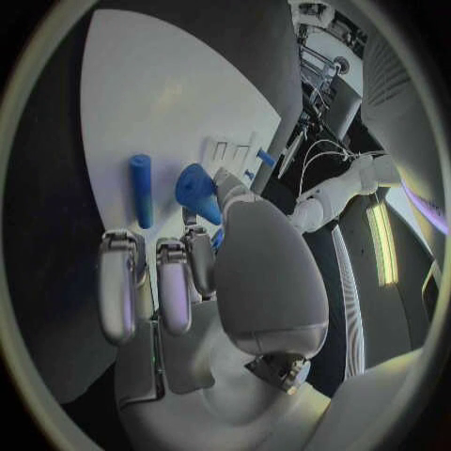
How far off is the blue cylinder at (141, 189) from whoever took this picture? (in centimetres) 7.4 cm
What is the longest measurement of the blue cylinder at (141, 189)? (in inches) 1.9 in
